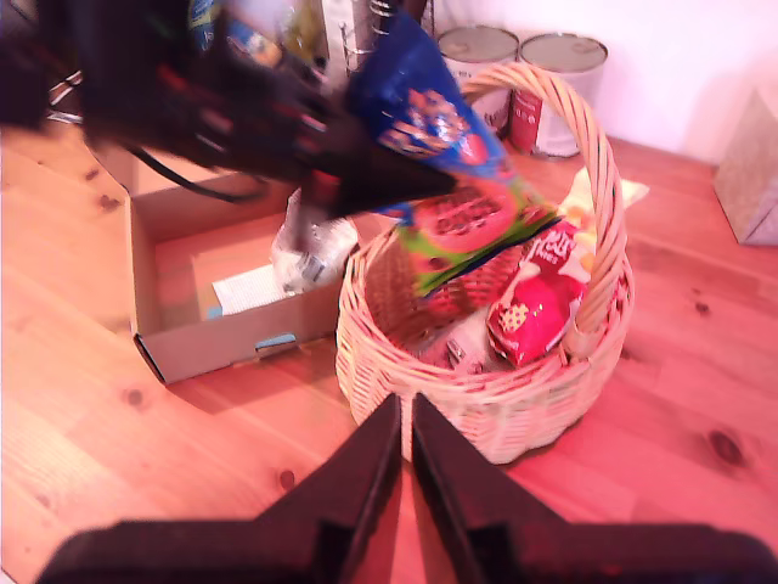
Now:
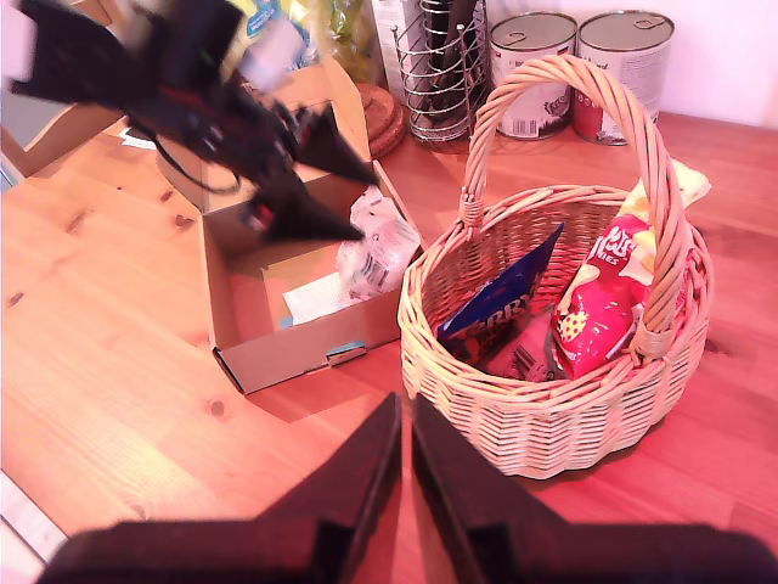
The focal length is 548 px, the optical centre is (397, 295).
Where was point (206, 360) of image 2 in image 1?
[125, 348]
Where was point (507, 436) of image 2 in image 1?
hidden
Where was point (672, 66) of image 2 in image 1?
[604, 90]
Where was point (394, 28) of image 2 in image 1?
[342, 26]
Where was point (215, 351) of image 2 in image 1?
[137, 337]
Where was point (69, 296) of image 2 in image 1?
out of view
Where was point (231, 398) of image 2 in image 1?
[151, 387]
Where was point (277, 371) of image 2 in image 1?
[203, 361]
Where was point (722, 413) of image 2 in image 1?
[633, 414]
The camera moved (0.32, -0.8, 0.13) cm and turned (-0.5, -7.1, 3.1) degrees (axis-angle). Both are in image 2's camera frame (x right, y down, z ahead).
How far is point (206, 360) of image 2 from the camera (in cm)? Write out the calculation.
Match in image 1: (125, 348)
Lens distortion: small
With the camera's turn undone = (125, 348) rotated by (0.5, 7.1, -3.1) degrees = (208, 353)
Shift in y = 353 - 360 = -7 px, too small to triangulate
Estimated depth ~ 52.1 cm
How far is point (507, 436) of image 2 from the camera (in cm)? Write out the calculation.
Match in image 1: hidden, so can't triangulate
Estimated depth ~ 33.1 cm
